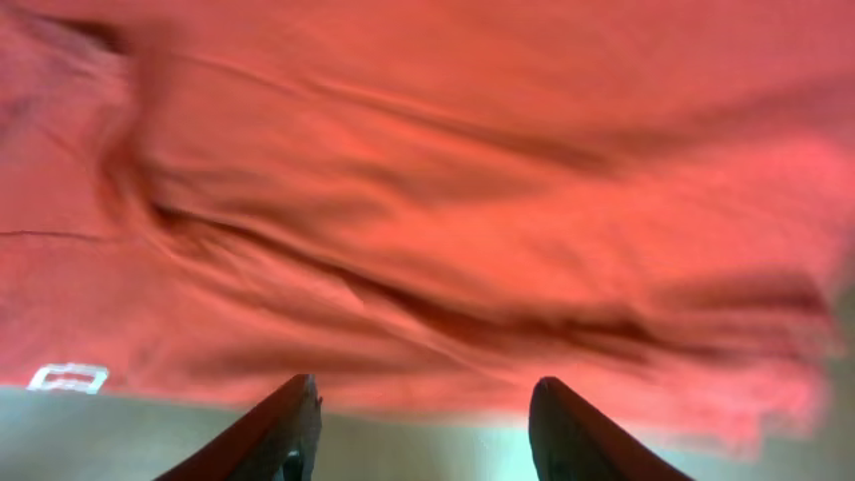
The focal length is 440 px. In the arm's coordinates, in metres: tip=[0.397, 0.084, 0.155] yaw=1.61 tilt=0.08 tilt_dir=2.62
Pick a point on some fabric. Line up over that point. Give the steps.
Fabric: pixel (434, 201)
Spot straight below the gripper: (412, 200)
Gap right in the picture ~ 0.012 m
Gap up in the picture ~ 0.000 m
Picture right, in the arm's axes = (cos(yaw), sin(yaw)) = (cos(1.61), sin(1.61)) = (-0.039, 0.999)
Picture up, in the arm's axes = (-sin(yaw), cos(yaw)) = (-0.999, -0.039)
Move = gap right * picture right + gap up * picture up = 0.012 * (-0.039, 0.999) + 0.000 * (-0.999, -0.039) = (0.000, 0.012) m
Goal = tip + move = (0.397, 0.084) + (0.000, 0.012) = (0.397, 0.096) m
Distance to move = sqrt(0.000**2 + 0.012**2) = 0.012 m
Lined up to begin with (within 0.02 m)? 0.012 < 0.02, so yes
